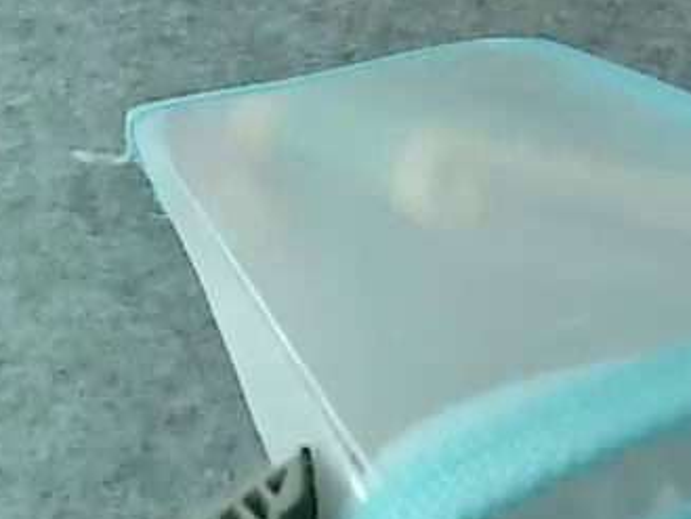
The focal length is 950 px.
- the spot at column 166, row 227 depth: 10.3 in.
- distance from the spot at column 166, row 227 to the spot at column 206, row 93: 1.6 in.
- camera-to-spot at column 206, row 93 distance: 10.9 in.
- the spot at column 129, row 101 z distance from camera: 11.3 in.
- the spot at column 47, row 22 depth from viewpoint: 12.1 in.
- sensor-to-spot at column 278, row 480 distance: 4.9 in.
